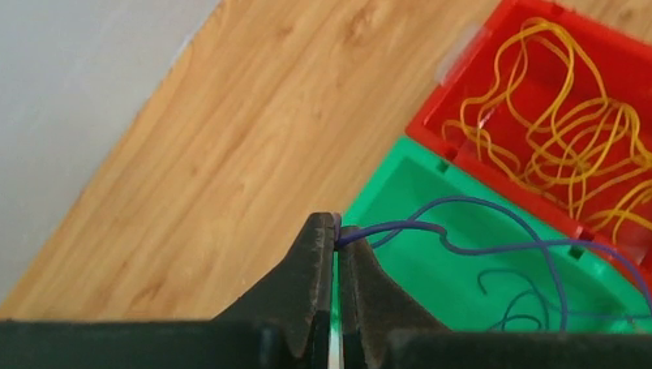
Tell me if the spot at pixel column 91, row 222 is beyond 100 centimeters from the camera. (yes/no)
no
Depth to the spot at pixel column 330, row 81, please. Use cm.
~47.7 centimeters
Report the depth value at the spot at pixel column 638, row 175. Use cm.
~35.7 centimeters
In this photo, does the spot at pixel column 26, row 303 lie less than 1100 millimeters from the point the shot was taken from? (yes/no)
yes
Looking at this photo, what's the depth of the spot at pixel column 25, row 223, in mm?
~524 millimeters
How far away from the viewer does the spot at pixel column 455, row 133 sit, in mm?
~372 millimeters
